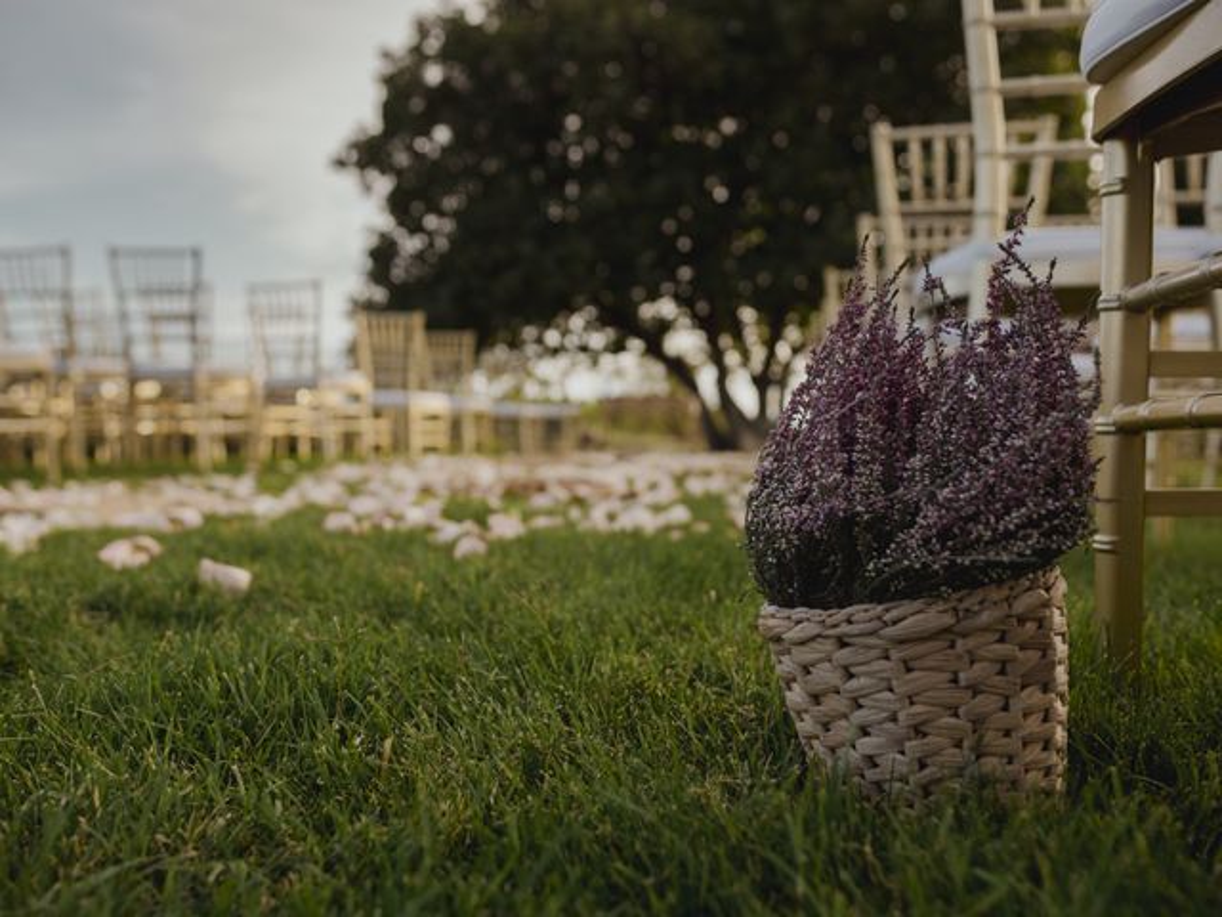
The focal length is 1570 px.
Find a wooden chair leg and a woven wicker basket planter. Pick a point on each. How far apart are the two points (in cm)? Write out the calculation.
Wooden chair leg: pixel (1121, 390), depth ≈ 113.1 cm
Woven wicker basket planter: pixel (932, 686), depth ≈ 95.7 cm
Offset across the image ≈ 25.4 cm
Depth offset = 113.1 − 95.7 = 17.4 cm
Distance = √(offset across the image² + depth offset²) = √(25.4² + 17.4²) = 30.8 cm
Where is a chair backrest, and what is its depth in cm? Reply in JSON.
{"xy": [940, 184], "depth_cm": 280.5}
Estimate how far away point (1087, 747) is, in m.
1.05
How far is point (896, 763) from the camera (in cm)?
97.0
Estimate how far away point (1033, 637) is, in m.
0.97
